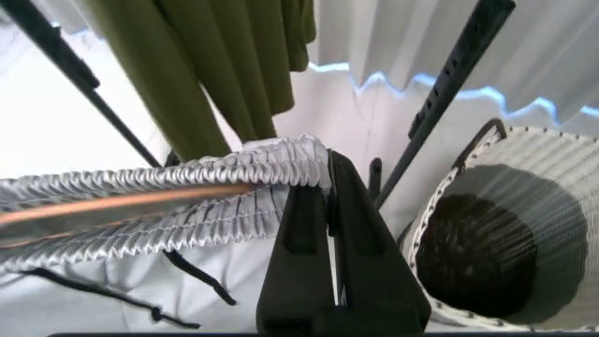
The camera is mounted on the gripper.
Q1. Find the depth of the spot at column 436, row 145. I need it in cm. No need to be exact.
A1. 115 centimeters.

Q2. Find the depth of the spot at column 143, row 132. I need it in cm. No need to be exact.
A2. 120 centimeters.

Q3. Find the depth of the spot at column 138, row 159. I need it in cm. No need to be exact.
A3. 114 centimeters.

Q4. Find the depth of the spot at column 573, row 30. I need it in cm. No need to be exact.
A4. 92 centimeters.

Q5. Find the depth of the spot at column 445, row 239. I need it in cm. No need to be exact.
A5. 96 centimeters.

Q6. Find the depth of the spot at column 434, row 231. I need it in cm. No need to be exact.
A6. 96 centimeters.

